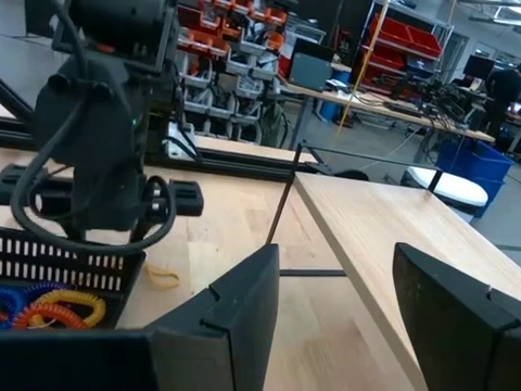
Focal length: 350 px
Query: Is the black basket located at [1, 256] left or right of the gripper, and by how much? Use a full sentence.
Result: The left-right offset of the black basket located at [1, 256] with respect to the end effector is 28.9 centimeters to the left.
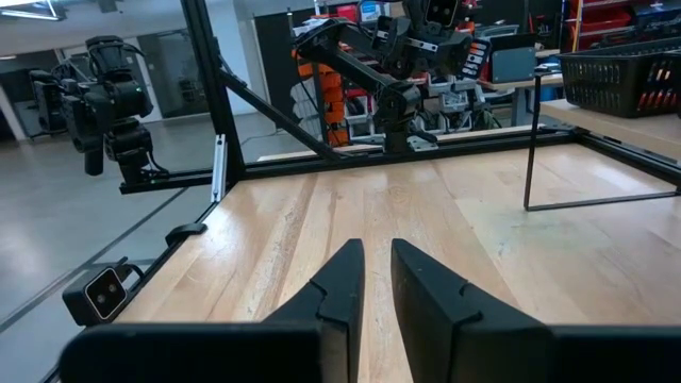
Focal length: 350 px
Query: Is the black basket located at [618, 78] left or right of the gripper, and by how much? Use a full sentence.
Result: The left-right offset of the black basket located at [618, 78] with respect to the end effector is 22.7 centimeters to the right.
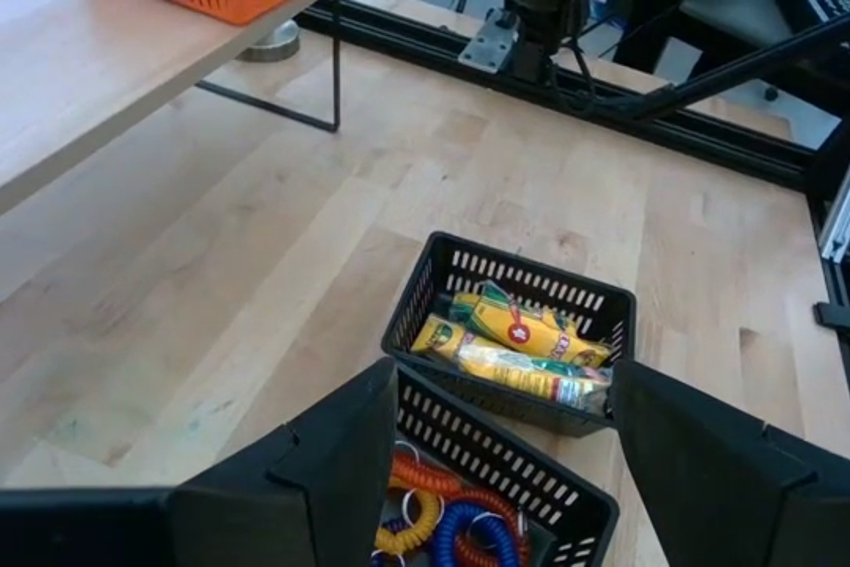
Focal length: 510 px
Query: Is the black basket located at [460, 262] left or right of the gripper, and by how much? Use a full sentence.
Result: The left-right offset of the black basket located at [460, 262] with respect to the end effector is 0.8 centimeters to the left.
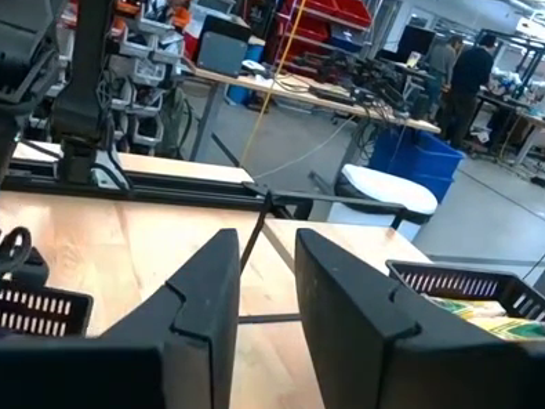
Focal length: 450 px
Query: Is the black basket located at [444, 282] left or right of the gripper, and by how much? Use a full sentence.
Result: The left-right offset of the black basket located at [444, 282] with respect to the end effector is 18.9 centimeters to the right.
